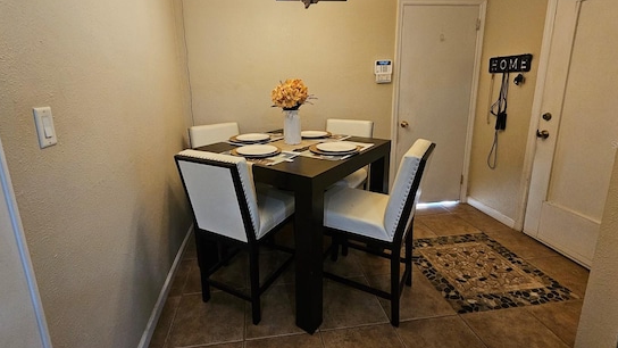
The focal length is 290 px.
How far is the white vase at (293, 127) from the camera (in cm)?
213.5
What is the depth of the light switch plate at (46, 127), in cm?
86.7
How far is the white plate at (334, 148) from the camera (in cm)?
191.6
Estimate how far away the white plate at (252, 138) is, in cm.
225.8
